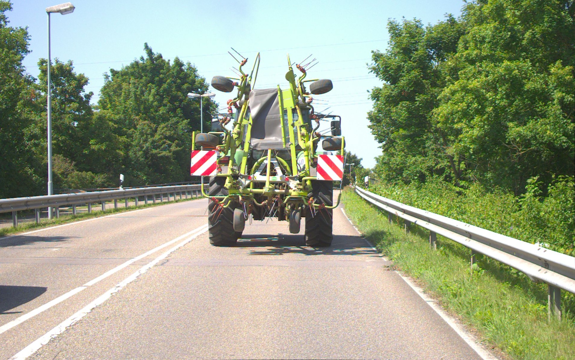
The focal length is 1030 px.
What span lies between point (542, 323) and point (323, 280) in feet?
15.0

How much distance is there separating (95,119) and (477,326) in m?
56.9

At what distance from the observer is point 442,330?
9377mm

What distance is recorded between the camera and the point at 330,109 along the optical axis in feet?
55.9

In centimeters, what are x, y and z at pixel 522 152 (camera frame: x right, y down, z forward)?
(780, -77, 3378)

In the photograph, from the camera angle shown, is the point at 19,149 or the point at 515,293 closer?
the point at 515,293

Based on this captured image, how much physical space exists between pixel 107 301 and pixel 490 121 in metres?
20.3

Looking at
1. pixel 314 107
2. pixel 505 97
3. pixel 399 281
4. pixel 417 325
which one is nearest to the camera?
pixel 417 325

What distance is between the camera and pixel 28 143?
41939mm

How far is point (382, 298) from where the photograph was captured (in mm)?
11529

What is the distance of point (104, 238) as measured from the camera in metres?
20.7

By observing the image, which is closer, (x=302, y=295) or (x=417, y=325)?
(x=417, y=325)

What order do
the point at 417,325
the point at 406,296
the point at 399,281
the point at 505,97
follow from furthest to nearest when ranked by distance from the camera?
the point at 505,97
the point at 399,281
the point at 406,296
the point at 417,325

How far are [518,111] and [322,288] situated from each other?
20.1 meters

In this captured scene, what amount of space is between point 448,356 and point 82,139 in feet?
190

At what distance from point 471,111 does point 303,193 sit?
12339mm

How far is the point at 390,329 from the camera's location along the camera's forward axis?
9.51m

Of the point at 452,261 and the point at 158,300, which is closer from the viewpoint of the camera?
the point at 158,300

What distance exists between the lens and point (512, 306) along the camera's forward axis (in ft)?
31.8

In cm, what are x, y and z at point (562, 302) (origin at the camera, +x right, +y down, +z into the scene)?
(248, 112, 919)

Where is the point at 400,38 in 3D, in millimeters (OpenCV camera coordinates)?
(4742, -5658, 42481)

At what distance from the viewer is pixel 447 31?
41.0 meters

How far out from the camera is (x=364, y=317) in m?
10.2
